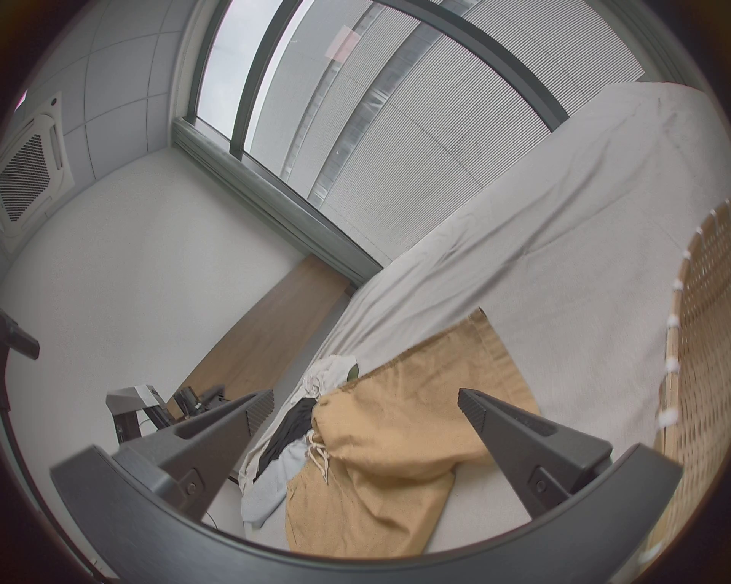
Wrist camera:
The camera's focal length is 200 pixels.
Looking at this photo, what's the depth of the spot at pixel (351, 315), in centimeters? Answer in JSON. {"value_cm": 110}
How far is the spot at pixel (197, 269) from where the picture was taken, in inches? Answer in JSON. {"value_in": 41}
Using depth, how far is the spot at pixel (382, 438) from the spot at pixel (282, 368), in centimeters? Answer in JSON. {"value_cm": 93}
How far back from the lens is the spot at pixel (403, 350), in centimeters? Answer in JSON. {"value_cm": 43}
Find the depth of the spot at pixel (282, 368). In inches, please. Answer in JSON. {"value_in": 40}
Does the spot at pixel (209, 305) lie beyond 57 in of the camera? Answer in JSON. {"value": false}
